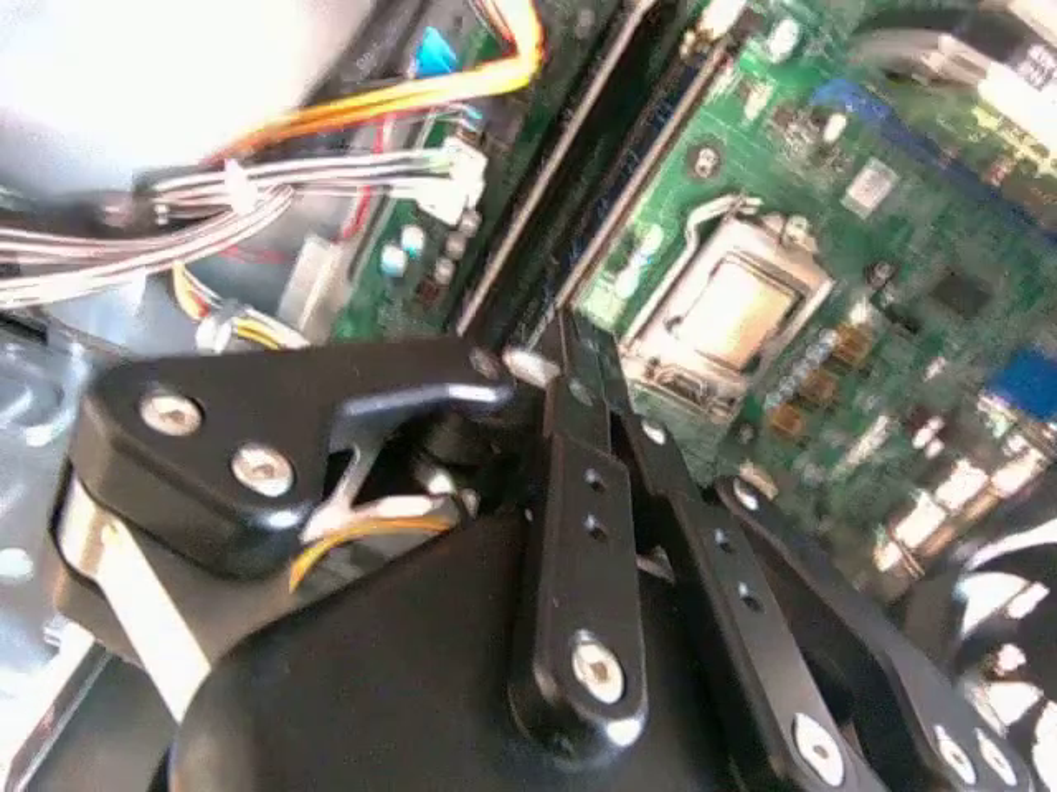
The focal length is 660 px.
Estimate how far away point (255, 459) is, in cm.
7.3
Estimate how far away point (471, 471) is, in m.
0.12
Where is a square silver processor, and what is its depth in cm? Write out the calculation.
Pixel: (732, 306)
Edges: (664, 389), (781, 242)
Size in pixels = √((781 - 664)² + (389 - 242)²) = 188 px
Real size ≈ 6.5 cm
Depth = focal length × real size / size in pixels = 660 × 6.5 / 188 = 22.8 cm
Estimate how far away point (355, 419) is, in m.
0.09
